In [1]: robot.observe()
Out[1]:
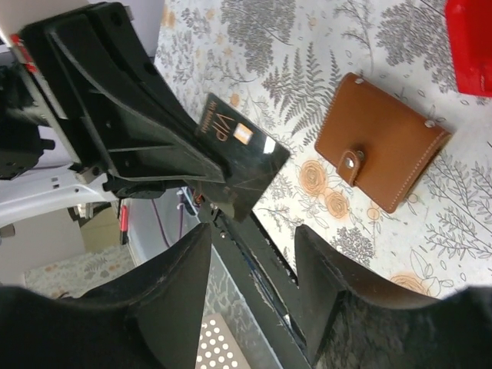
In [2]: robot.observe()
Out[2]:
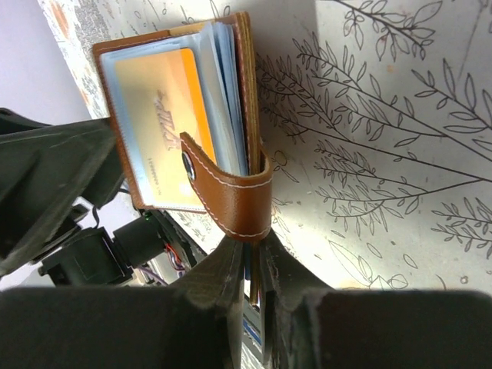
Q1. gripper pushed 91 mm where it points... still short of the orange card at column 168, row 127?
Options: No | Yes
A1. No

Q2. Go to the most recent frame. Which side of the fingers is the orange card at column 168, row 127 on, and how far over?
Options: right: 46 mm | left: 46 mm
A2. left: 46 mm

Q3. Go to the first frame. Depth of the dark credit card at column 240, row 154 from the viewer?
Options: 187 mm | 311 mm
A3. 187 mm

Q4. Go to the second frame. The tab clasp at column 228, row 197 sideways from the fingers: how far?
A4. Left: 8 mm

